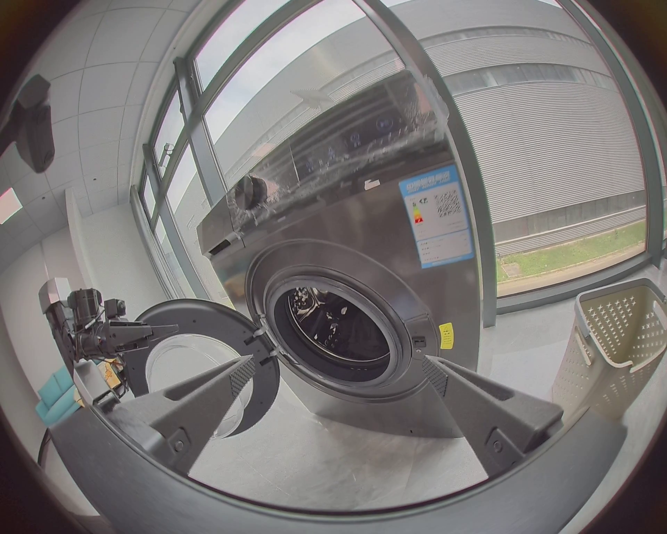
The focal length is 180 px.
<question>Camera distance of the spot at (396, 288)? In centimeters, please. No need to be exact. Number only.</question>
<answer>25</answer>
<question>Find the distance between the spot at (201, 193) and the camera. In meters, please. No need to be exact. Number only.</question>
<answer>1.39</answer>
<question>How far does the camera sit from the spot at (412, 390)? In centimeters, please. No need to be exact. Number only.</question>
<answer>32</answer>
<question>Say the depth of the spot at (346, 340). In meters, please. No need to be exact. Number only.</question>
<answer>0.52</answer>
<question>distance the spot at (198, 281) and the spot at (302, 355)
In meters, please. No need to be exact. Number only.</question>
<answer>2.47</answer>
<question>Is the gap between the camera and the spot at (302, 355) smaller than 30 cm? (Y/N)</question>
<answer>N</answer>
